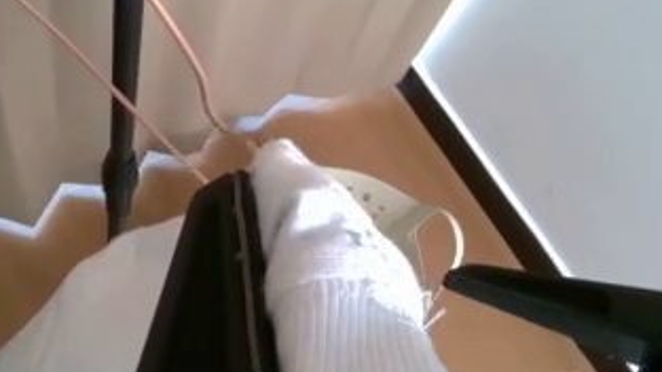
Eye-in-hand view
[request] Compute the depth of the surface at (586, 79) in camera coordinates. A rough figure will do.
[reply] 140 centimeters
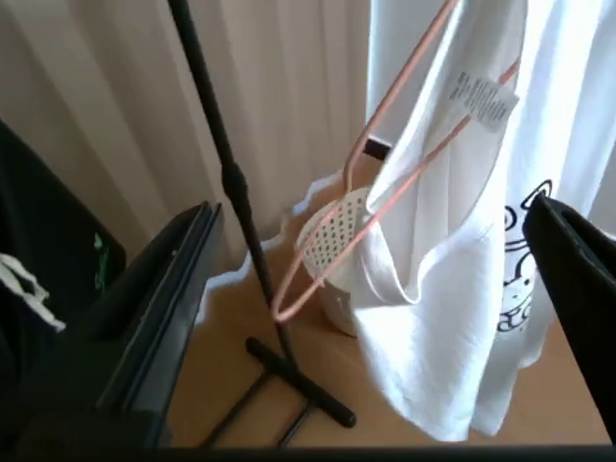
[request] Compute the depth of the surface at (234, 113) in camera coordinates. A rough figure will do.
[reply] 113 centimeters
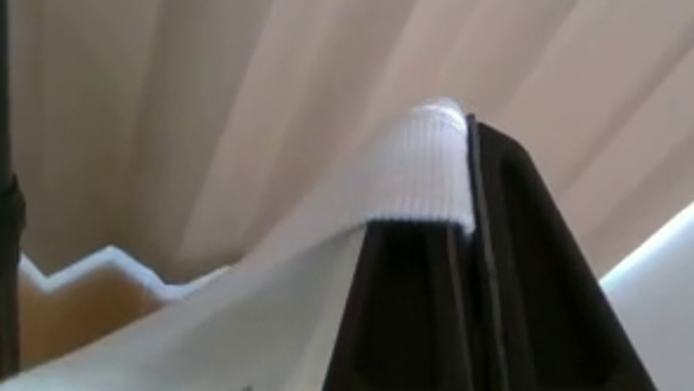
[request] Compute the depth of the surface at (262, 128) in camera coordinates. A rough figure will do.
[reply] 107 centimeters
